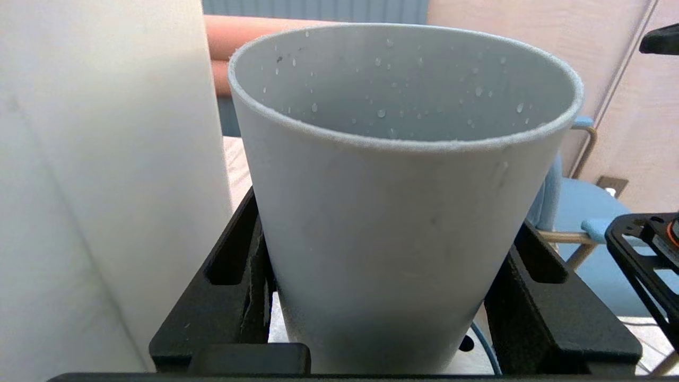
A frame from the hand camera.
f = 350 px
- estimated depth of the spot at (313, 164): 6.1 centimeters
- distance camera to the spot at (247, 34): 94.2 centimeters
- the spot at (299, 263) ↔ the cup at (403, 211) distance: 3.2 centimeters
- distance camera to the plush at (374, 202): not visible
